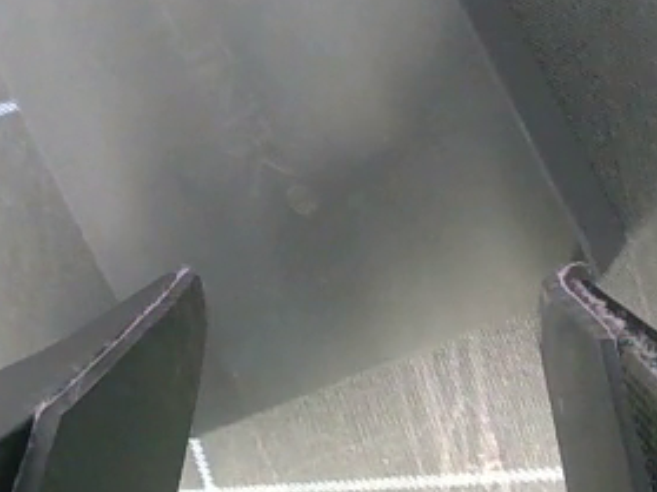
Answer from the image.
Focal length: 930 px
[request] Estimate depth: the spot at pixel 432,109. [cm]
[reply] 15.6
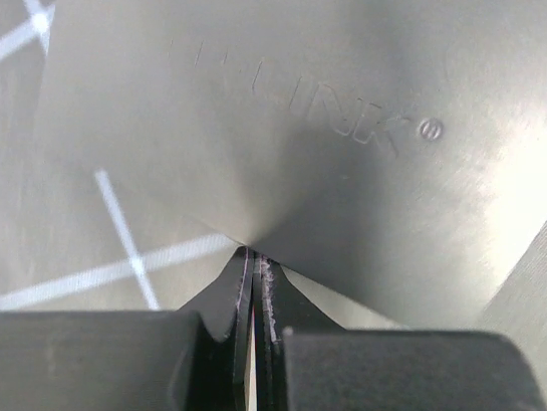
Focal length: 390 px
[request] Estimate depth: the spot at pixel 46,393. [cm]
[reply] 3.0
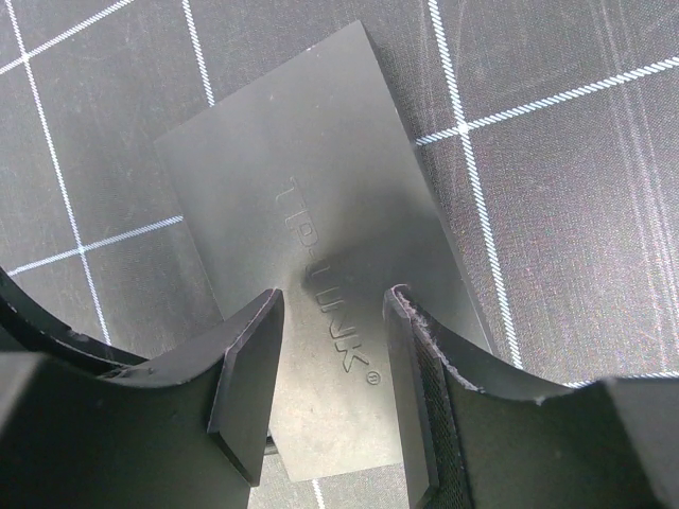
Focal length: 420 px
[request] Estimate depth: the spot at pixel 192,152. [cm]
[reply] 17.0
